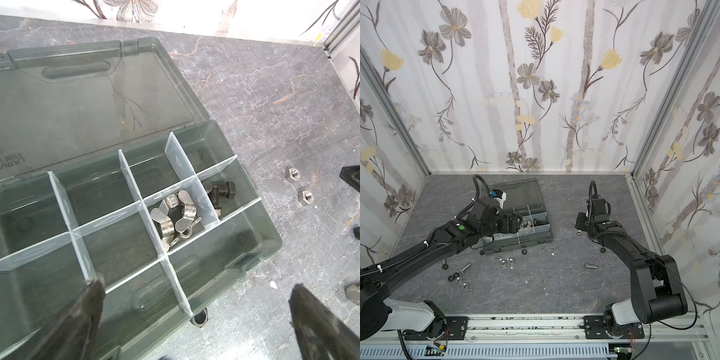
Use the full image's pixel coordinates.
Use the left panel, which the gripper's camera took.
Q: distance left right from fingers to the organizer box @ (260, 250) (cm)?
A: Right: 9.1 cm.
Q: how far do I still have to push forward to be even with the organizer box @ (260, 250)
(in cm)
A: Approx. 14.6 cm.
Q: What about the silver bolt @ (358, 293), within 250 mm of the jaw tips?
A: No.
